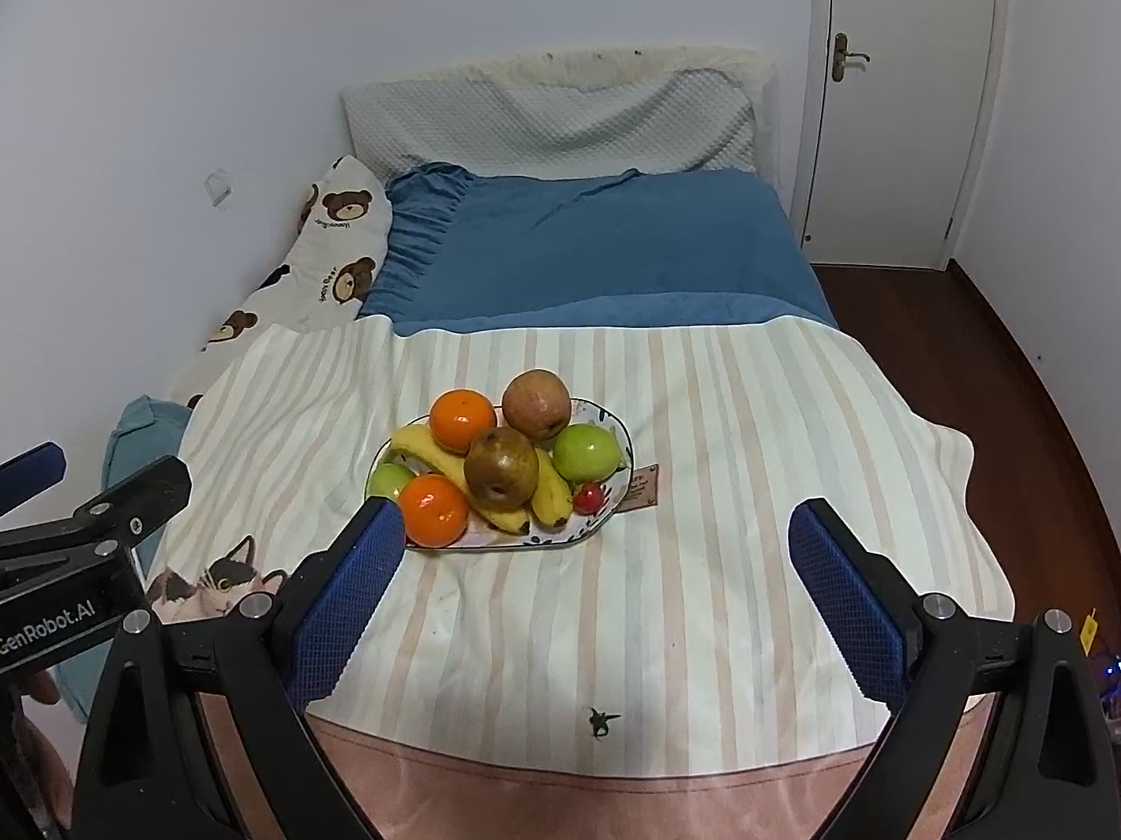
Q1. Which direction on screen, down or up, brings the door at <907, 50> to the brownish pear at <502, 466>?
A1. Down

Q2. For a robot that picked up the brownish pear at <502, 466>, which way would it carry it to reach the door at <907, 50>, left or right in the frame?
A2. Right

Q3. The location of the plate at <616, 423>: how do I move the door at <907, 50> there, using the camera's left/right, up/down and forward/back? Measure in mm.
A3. 1153 mm left; 1236 mm down; 800 mm back

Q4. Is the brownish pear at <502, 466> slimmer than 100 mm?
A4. Yes

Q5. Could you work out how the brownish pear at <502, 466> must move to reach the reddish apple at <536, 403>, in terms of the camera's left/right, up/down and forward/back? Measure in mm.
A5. 21 mm right; 46 mm up; 57 mm forward

